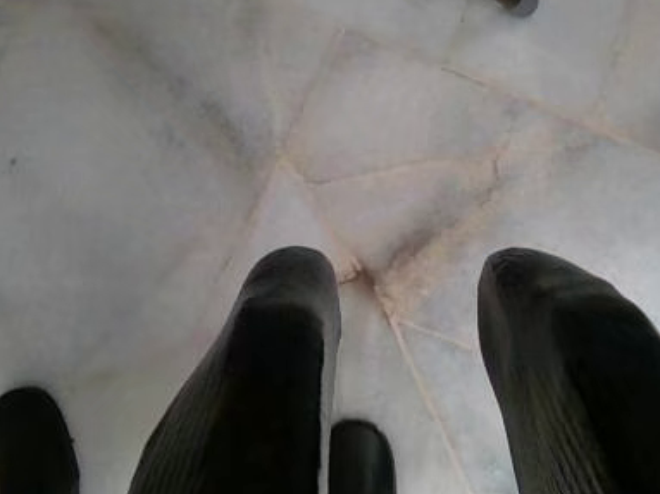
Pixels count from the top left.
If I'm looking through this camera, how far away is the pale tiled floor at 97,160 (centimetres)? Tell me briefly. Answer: Close to 68.0 centimetres.
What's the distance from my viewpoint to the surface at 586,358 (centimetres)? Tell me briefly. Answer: Depth: 6.8 centimetres.
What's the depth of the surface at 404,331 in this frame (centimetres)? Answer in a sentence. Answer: The surface at 404,331 sits about 64.6 centimetres away.
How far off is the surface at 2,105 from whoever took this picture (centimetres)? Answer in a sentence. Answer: It's roughly 69.1 centimetres from the lens.
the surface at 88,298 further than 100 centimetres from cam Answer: No
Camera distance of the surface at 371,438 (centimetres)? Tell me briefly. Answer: Around 62.0 centimetres.
